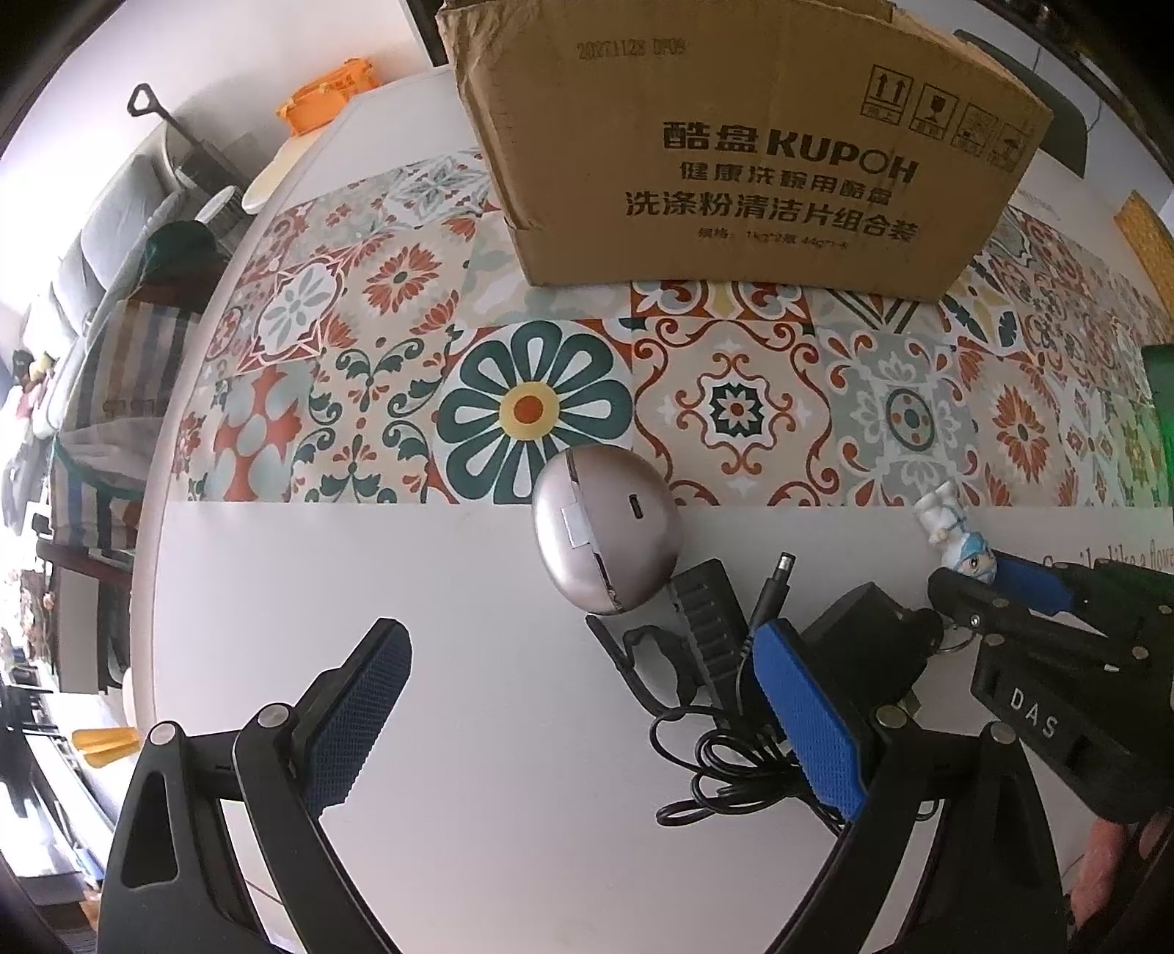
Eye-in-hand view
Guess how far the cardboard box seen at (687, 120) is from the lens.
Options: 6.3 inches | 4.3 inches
4.3 inches
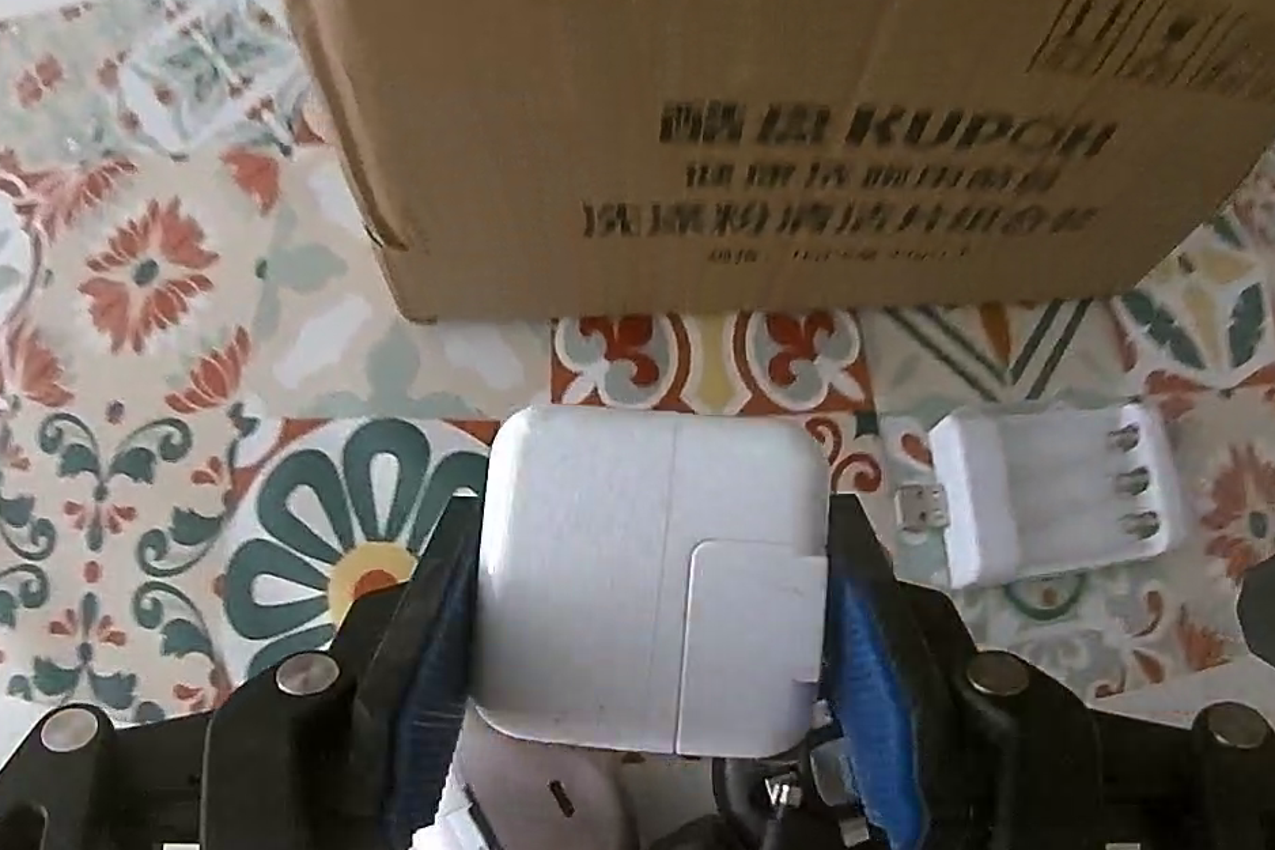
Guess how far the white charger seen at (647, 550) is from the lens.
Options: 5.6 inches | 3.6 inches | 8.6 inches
3.6 inches
